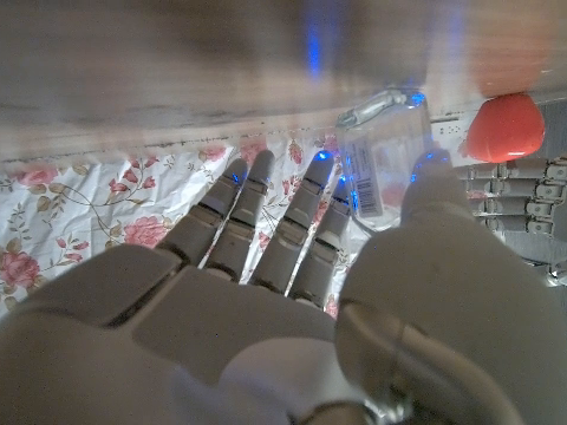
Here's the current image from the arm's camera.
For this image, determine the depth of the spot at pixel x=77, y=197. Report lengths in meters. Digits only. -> 0.456
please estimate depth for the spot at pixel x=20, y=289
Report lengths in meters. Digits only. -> 0.436
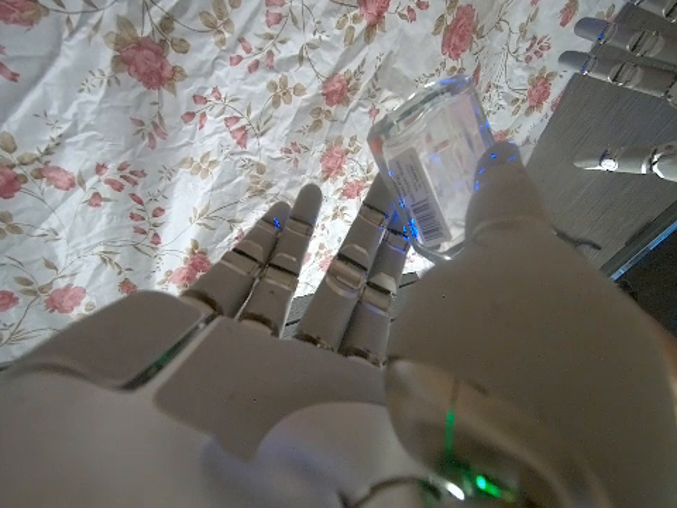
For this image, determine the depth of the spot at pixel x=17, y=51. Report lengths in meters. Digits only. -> 0.340
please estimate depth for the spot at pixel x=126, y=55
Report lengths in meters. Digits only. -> 0.397
